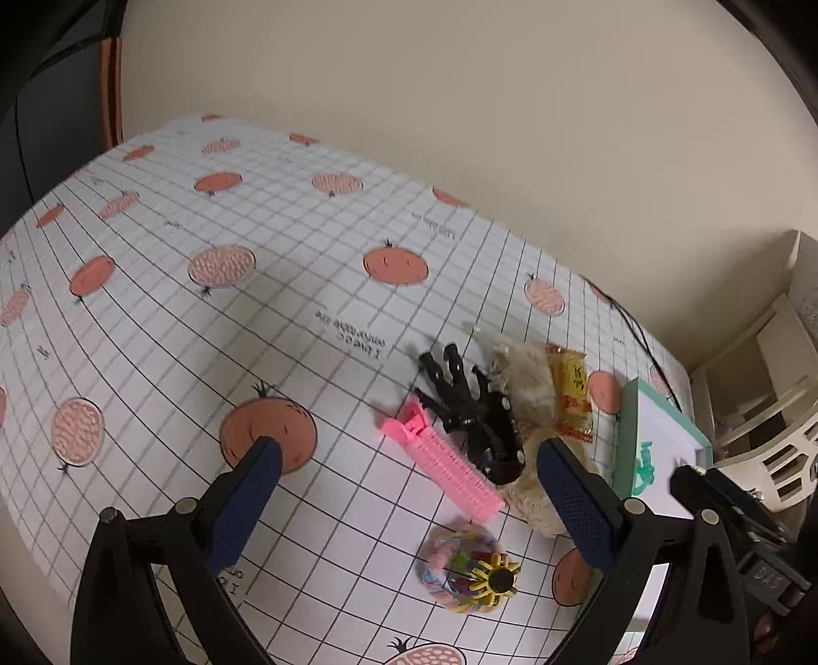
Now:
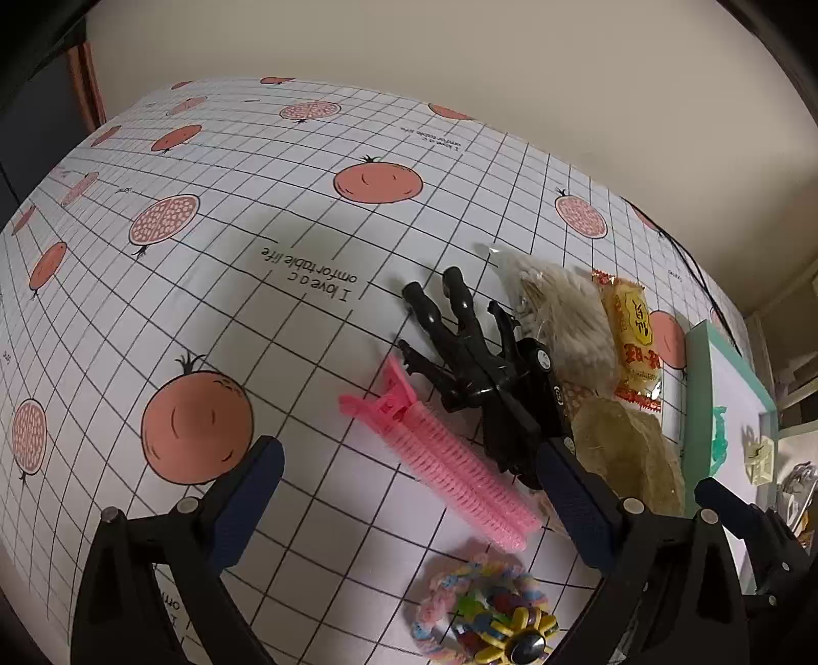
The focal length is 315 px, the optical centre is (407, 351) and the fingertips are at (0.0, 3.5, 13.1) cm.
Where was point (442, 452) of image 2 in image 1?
[445, 455]
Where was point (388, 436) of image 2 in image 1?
[410, 447]
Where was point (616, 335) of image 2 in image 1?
[558, 389]
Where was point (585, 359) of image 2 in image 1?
[532, 404]
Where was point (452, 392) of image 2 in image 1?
[449, 420]
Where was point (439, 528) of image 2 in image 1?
[438, 508]
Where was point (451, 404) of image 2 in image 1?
[448, 428]
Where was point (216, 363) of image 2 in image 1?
[286, 393]
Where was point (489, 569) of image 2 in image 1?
[472, 534]
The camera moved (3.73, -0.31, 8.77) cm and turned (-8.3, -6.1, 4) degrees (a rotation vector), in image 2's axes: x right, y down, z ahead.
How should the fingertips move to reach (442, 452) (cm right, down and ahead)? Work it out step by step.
Same point in image 1: (445, 455)
Lens distortion: small
With the camera's turn undone = (445, 455) rotated by (8.3, 6.1, -4) degrees = (483, 404)
Shift in y = 404 - 452 = -48 px
Pixels from centre = 404 - 351 = 53 px
Depth = (focal length × move down - pixels from centre × move ahead) / shift = (315 × (-0.31) - 53 × 8.77) / (-48) = (-97.65 - 464.81) / (-48) = -562.46 / (-48) = 11.7 cm
Right of the camera = (x - centre x) × depth / focal length = (442 - 407) × 11.7 / 315 = 1.3 cm
Down from the camera = (y - centre y) × depth / focal length = (452 - 351) × 11.7 / 315 = 3.8 cm
From the fingertips = (right, down, depth) - fingertips = (1.3, 3.8, 11.7) - (0.0, 3.5, 13.1) = (1.3, 0.3, -1.4) cm
Between the fingers? yes
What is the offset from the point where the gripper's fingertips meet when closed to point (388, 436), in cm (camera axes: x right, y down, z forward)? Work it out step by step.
Same point in image 1: (410, 447)
Lens distortion: small
With the camera's turn undone = (410, 447) rotated by (8.3, 6.1, -4) degrees = (448, 398)
Shift in x = 448 - 388 = 60 px
Pixels from centre = 448 - 407 = 41 px
Depth = (focal length × move right - pixels from centre × move ahead) / shift = (315 × 3.73 - 41 × 8.77) / 60 = (1174.95 - 359.57) / 60 = 815.38 / 60 = 13.6 cm
Right of the camera = (x - centre x) × depth / focal length = (388 - 407) × 13.6 / 315 = -0.8 cm
Down from the camera = (y - centre y) × depth / focal length = (436 - 351) × 13.6 / 315 = 3.7 cm
From the fingertips = (right, down, depth) - fingertips = (-0.8, 3.7, 13.6) - (0.0, 3.5, 13.1) = (-0.8, 0.2, 0.5) cm
Between the fingers? yes
